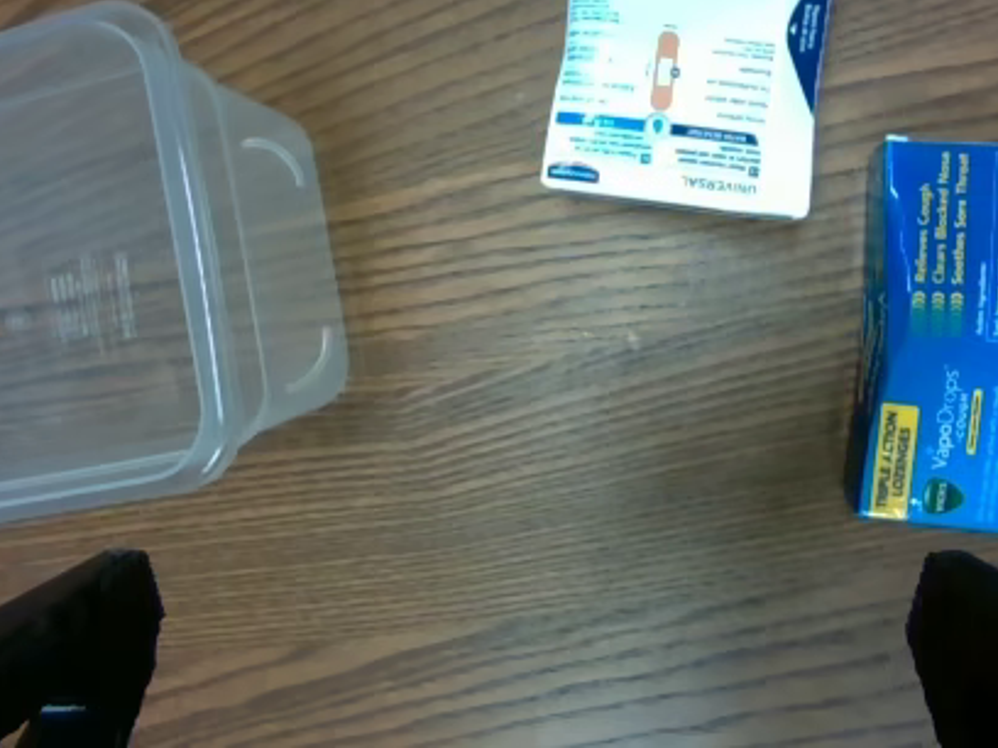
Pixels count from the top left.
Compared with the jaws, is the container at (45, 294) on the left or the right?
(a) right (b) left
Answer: (b)
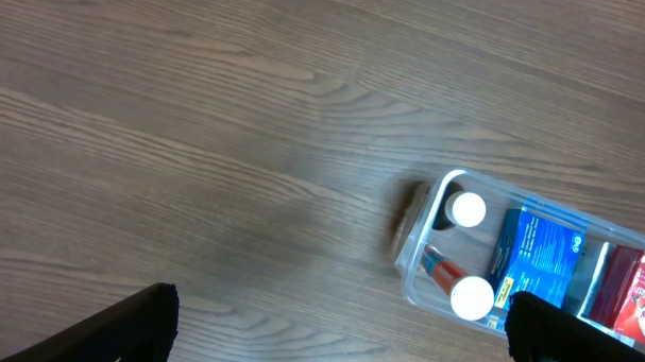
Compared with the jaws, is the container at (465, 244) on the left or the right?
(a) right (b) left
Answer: (a)
